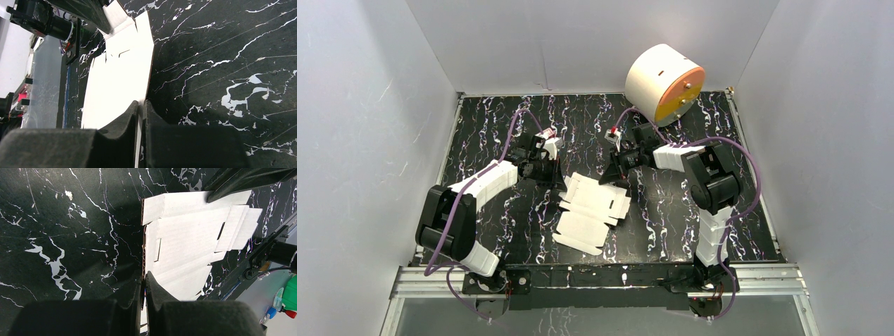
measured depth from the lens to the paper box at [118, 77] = 20.2 centimetres.
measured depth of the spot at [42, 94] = 58.5 centimetres.
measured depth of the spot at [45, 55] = 67.0 centimetres.
